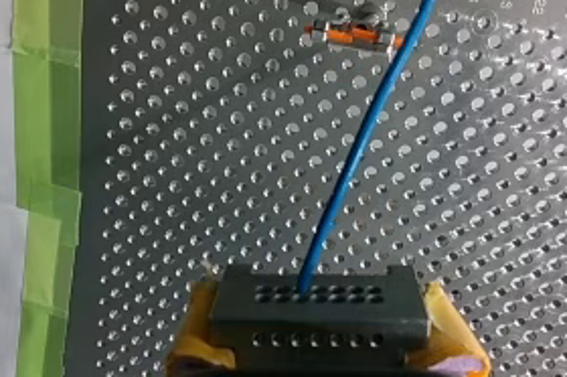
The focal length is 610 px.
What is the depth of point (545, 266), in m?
0.438
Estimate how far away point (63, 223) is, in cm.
47.6
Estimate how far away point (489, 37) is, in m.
0.390
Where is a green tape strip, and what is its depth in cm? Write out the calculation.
Pixel: (37, 122)
Endpoints: (17, 200), (80, 201)
Size in pixels = sqrt((80 - 17)^2 + (201 - 200)^2) = 63 px
True size: about 5.1 cm
Distance from the camera = focal length * true size / size in pixels = 610 * 5.1 / 63 = 49.4 cm
